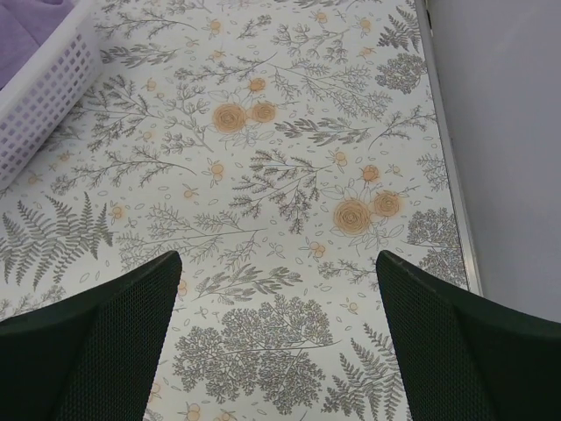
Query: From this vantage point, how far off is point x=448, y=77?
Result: roughly 420 millimetres
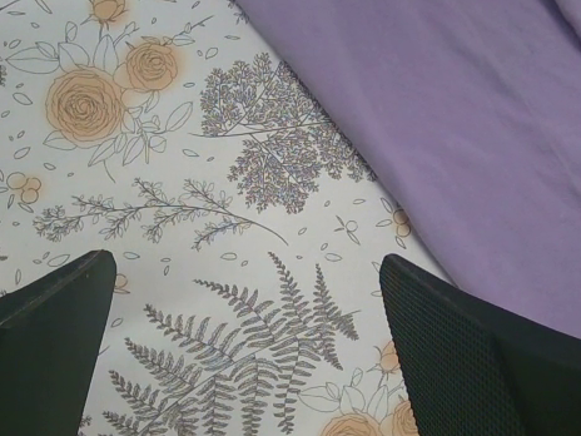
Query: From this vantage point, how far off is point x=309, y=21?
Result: roughly 276 millimetres
